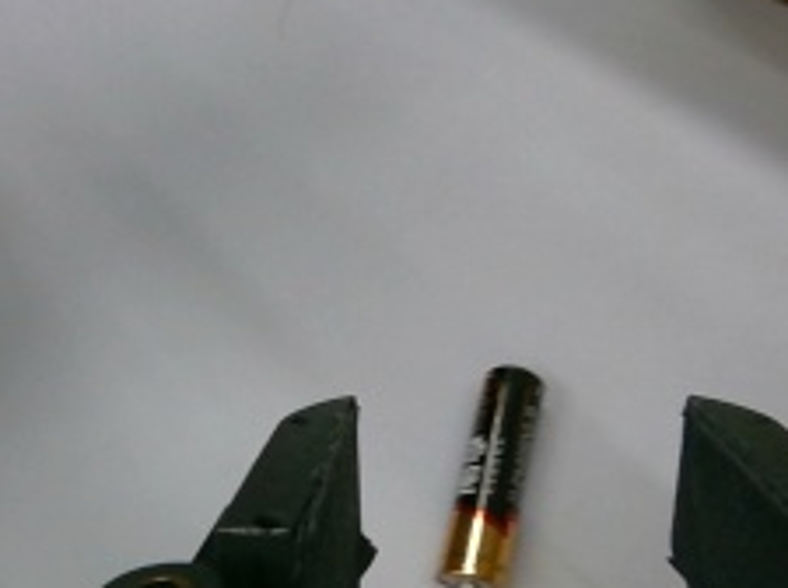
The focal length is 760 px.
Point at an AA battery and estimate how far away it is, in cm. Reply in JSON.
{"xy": [495, 498], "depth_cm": 15.4}
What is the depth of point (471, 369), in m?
0.185
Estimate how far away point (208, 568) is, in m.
0.070
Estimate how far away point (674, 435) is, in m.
0.168
